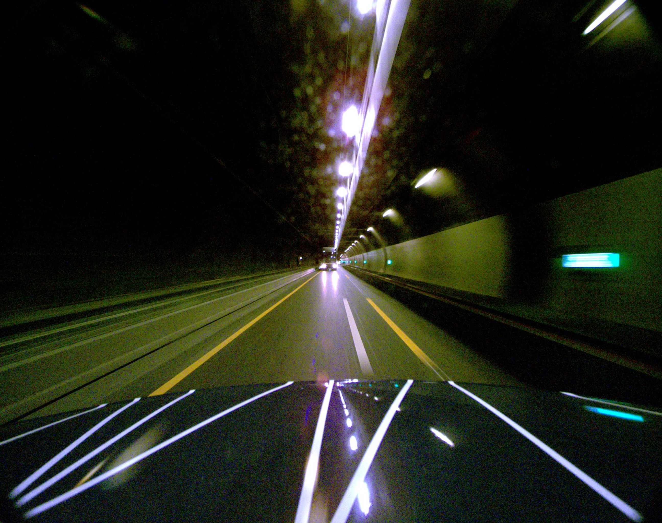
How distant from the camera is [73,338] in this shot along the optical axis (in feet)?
18.2

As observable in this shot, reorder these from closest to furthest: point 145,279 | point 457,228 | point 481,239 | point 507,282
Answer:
point 507,282
point 481,239
point 457,228
point 145,279

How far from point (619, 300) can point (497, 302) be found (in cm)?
327

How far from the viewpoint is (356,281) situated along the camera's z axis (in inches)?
743

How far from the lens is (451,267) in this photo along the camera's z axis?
12.0 meters

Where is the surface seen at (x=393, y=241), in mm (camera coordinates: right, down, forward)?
(5921, -2142, 22586)

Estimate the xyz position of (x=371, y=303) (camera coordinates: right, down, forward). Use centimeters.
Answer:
(151, 152, 906)

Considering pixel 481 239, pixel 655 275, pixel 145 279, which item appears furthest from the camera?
pixel 145 279

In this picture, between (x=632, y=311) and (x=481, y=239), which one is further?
(x=481, y=239)

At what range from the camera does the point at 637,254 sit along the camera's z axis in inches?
183

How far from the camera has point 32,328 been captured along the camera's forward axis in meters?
6.50

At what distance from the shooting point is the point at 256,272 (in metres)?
31.8

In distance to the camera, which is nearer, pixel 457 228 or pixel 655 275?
pixel 655 275

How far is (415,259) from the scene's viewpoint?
17548 millimetres

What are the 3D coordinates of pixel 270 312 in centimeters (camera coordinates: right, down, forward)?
(-208, 163, 783)

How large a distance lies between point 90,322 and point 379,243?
25539 millimetres

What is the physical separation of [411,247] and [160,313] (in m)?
15.9

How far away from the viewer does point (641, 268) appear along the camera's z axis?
4576 mm

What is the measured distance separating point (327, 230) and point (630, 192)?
1795 inches

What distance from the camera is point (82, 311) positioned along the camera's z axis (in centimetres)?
849

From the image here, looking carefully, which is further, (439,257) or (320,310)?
(439,257)

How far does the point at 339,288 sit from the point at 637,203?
454 inches

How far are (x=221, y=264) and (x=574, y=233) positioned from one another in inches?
921
